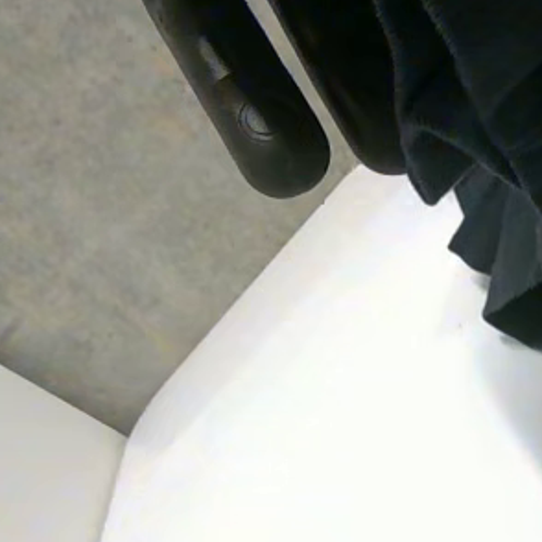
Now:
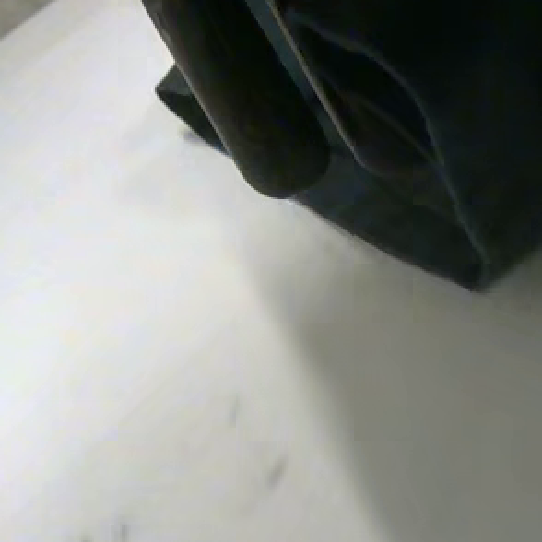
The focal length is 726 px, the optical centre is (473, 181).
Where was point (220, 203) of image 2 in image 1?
out of view
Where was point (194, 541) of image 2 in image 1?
out of view
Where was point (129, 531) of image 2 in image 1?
out of view
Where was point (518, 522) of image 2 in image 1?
out of view
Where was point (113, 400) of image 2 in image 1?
out of view
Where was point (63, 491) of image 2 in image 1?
out of view
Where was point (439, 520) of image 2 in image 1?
out of view
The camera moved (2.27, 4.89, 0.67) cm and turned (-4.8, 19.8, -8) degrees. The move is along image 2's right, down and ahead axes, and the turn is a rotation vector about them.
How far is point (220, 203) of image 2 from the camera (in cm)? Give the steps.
Same point in image 1: out of view, so can't triangulate
Depth ≈ 23.5 cm
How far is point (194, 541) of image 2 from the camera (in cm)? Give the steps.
Same point in image 1: out of view, so can't triangulate
Depth ≈ 14.6 cm
